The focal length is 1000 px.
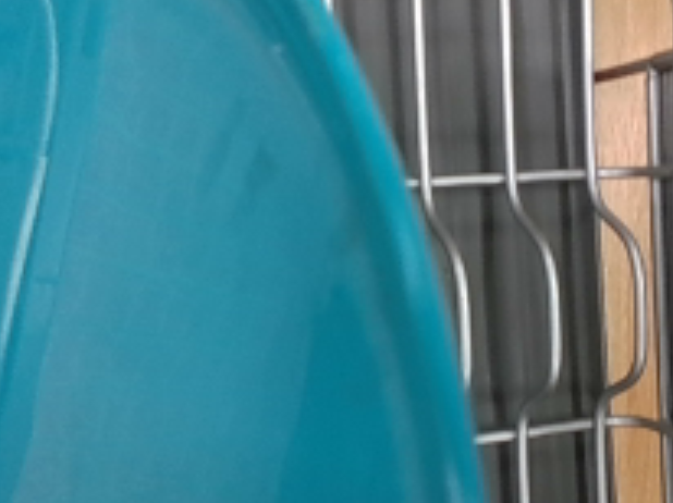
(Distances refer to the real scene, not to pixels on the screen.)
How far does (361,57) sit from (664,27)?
0.139 metres

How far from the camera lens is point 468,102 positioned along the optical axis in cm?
35.6

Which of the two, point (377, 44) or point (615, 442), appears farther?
point (615, 442)

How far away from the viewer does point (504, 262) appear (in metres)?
0.358

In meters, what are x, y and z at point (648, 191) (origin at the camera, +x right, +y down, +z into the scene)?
(0.124, -0.024, 0.392)

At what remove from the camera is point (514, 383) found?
1.178ft

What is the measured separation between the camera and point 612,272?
0.373 m

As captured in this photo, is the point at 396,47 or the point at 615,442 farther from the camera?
the point at 615,442

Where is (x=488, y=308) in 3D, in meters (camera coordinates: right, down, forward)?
(0.055, 0.021, 0.357)

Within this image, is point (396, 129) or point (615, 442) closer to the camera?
point (396, 129)

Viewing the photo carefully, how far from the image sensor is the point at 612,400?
1.203 ft

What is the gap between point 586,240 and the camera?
36.6 centimetres

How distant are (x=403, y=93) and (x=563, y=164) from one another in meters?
0.066

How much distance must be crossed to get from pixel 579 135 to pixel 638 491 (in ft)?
0.468

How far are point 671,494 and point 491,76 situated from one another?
159mm

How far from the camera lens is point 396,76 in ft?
1.151

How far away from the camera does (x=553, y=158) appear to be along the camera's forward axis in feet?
1.194

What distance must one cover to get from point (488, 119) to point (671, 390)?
0.114 metres

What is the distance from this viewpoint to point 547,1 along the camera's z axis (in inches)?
14.17

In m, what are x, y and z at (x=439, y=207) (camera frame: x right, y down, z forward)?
(0.037, -0.016, 0.353)

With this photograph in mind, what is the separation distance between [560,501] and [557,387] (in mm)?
44
